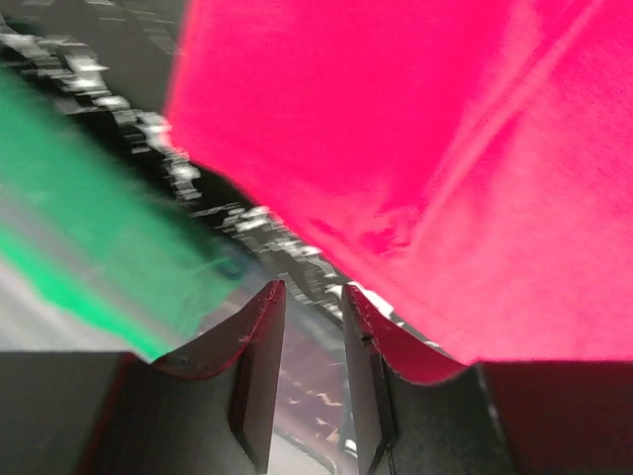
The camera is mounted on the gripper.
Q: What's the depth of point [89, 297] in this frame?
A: 30.7 cm
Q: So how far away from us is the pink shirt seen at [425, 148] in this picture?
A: 16.2 cm
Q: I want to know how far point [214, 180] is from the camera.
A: 21.8 cm
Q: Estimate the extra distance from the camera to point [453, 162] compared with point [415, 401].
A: 11.4 cm
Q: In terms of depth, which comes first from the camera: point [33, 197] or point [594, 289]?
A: point [594, 289]
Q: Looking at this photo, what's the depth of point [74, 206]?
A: 23.9 cm
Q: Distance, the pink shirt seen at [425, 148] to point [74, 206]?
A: 21.3 cm
